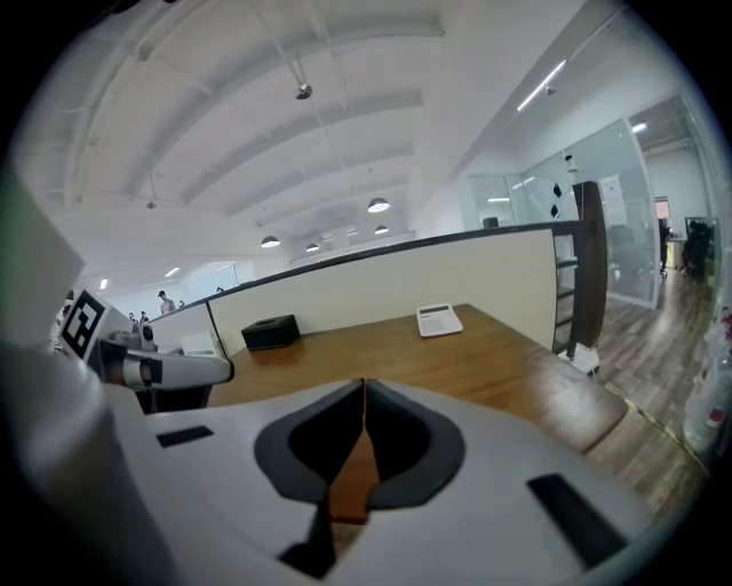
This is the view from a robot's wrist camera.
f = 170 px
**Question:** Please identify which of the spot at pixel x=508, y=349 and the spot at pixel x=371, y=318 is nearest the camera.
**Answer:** The spot at pixel x=508, y=349

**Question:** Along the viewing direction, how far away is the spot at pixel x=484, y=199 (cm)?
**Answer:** Around 277 centimeters

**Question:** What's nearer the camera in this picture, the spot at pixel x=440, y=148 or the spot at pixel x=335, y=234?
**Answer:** The spot at pixel x=440, y=148

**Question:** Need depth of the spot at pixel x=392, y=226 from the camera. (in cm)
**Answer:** Around 565 centimeters

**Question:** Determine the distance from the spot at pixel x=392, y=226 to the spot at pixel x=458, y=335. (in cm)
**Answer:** Around 579 centimeters

